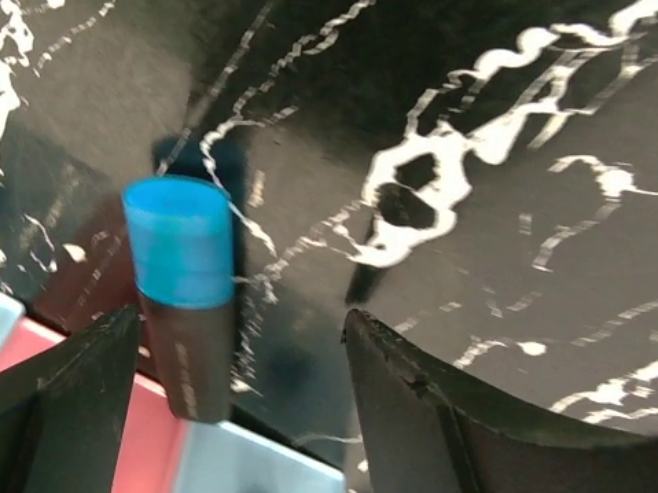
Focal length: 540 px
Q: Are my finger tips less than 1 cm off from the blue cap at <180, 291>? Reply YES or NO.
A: NO
